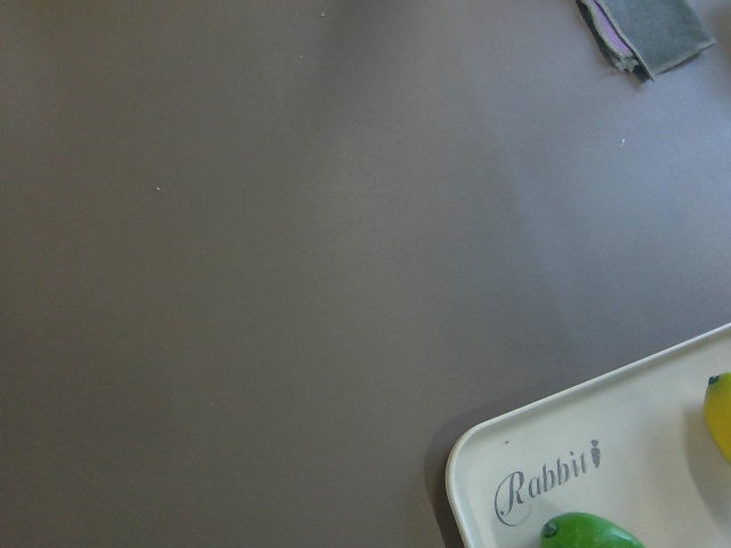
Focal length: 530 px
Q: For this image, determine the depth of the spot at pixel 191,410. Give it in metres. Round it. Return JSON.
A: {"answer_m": 0.28}
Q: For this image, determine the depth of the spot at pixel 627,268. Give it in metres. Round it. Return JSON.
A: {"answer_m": 0.40}
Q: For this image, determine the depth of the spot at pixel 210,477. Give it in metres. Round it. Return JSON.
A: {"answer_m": 0.28}
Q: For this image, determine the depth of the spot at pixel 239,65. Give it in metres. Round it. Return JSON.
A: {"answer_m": 0.36}
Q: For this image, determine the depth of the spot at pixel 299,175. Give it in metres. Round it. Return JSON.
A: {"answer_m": 0.35}
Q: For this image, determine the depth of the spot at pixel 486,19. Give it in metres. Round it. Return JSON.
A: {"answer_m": 0.44}
